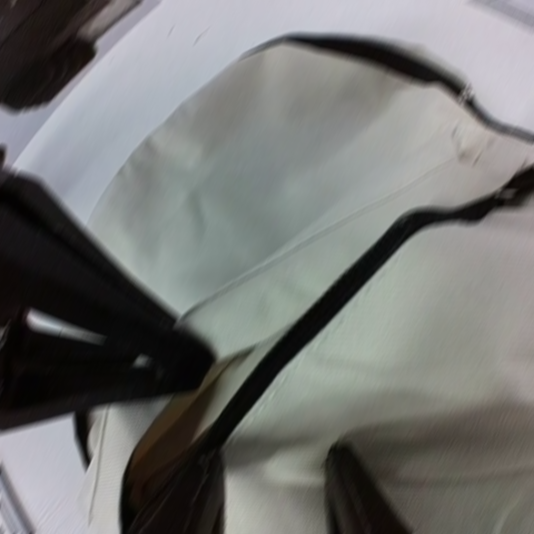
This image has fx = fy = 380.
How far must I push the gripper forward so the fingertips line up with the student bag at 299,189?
About 147 mm.
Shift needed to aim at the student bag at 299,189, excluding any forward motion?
Right: 9 mm, up: 33 mm.
